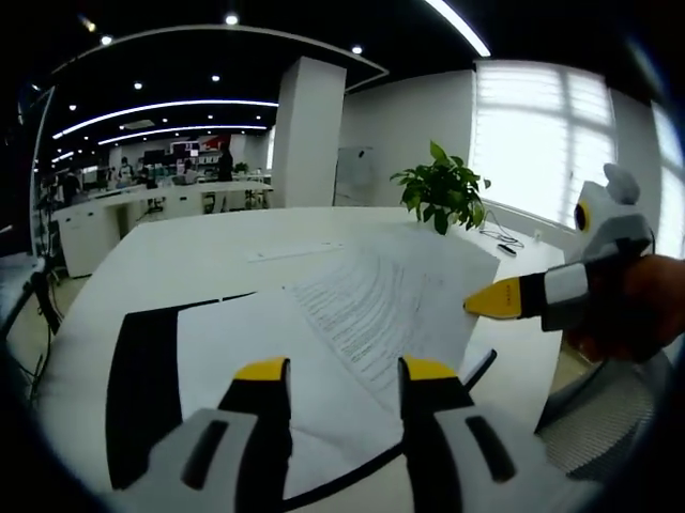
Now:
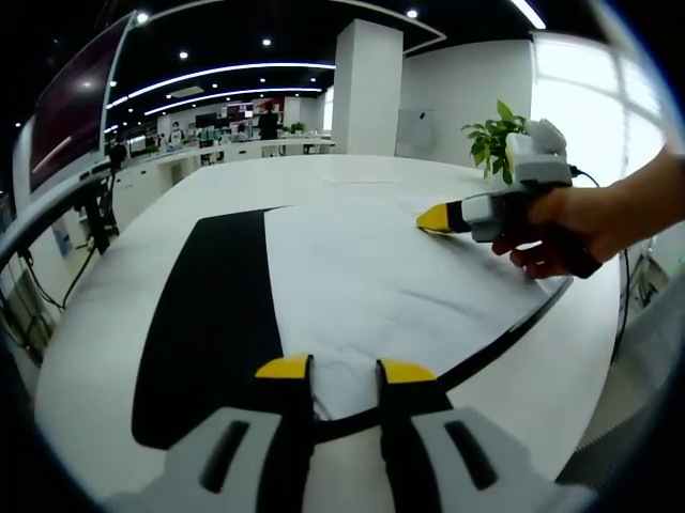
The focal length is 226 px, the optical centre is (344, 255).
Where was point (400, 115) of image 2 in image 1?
[340, 154]
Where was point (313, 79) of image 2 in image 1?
[258, 117]
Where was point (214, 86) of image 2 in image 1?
[164, 120]
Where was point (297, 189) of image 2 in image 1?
[213, 272]
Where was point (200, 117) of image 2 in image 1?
[149, 152]
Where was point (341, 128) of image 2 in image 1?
[281, 172]
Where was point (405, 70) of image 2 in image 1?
[346, 107]
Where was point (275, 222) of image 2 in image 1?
[186, 325]
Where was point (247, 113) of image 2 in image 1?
[193, 152]
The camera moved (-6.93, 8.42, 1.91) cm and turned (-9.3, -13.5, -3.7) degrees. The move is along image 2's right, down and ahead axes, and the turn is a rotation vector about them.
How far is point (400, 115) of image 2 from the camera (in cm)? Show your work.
In image 1: (340, 154)
Lens distortion: too large to triangulate
Depth ≈ 316.2 cm
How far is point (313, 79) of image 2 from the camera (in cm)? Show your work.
In image 1: (258, 117)
Lens distortion: too large to triangulate
Depth ≈ 514.2 cm
